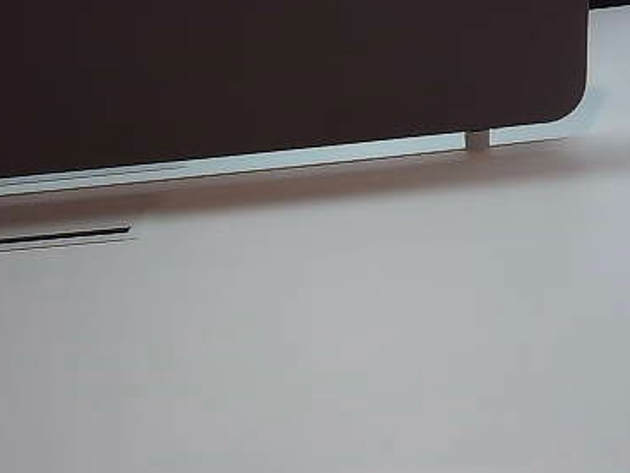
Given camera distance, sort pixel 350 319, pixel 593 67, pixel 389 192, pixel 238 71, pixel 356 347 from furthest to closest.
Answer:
1. pixel 593 67
2. pixel 238 71
3. pixel 389 192
4. pixel 350 319
5. pixel 356 347

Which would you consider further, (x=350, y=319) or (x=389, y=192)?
(x=389, y=192)

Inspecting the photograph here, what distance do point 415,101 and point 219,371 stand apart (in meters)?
0.389

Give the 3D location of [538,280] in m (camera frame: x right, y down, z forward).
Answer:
(0.149, 0.029, 0.512)

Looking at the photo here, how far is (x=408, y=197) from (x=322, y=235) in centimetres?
9.9

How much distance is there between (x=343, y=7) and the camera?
0.717m

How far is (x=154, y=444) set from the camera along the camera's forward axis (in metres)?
0.399

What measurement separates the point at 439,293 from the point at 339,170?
11.41 inches

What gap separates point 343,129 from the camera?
767mm

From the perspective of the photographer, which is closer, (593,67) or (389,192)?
(389,192)

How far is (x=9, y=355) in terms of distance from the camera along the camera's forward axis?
511mm

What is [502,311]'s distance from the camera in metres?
0.479

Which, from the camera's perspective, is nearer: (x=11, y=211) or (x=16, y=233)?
(x=16, y=233)

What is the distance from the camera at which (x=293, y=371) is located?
0.447 metres

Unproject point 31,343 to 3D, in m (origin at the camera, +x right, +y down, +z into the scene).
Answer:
(-0.187, 0.071, 0.522)

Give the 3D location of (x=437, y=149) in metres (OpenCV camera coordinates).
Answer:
(0.125, -0.088, 0.796)

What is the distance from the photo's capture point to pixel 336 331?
19.03 inches

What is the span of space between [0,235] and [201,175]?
0.202 metres

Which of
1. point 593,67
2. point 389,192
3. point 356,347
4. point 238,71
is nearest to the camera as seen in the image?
point 356,347

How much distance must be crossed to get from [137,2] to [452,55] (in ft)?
0.946

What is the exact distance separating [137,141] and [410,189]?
277 millimetres

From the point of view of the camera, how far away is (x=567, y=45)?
2.361 ft

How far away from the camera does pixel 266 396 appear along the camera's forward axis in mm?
426
